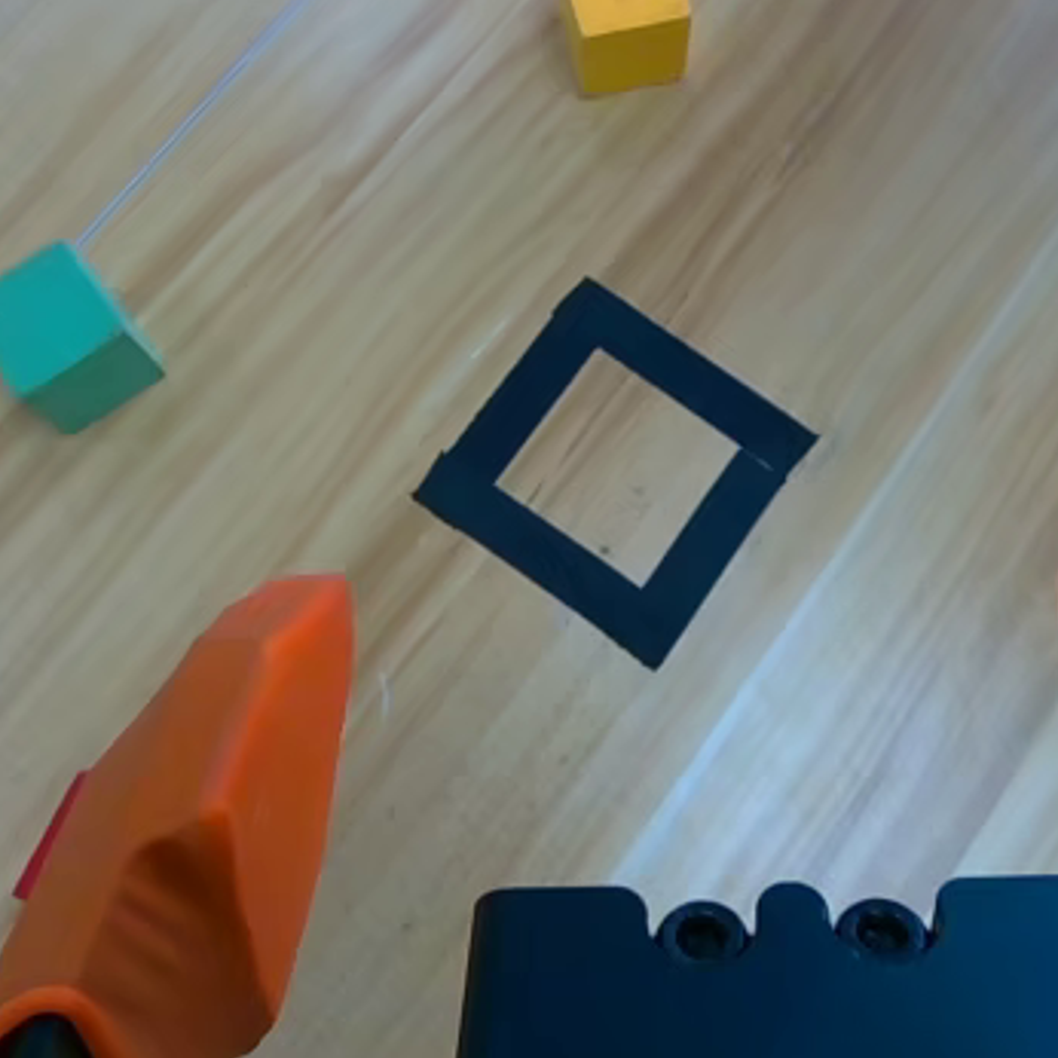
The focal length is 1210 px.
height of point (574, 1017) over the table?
It's 32.7 cm up.

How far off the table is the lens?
It's 40.5 cm up.

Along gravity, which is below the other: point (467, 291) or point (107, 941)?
Point (467, 291) is lower.

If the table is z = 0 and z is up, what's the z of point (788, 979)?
It's 32.6 cm up.

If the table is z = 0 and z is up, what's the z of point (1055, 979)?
Its height is 32.8 cm.

